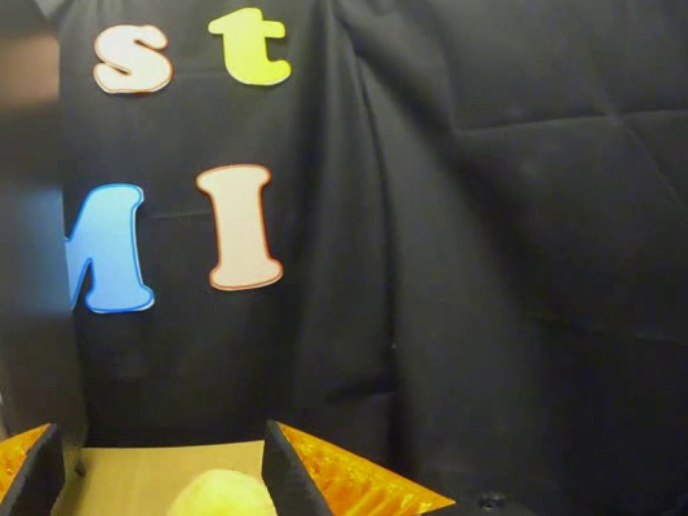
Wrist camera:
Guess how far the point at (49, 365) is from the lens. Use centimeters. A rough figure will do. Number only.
43
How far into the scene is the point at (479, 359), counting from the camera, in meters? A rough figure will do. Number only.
0.74
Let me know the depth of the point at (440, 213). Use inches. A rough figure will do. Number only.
32
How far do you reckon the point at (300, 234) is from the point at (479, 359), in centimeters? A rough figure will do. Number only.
49
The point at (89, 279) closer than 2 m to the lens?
Yes
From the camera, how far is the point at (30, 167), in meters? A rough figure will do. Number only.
0.40
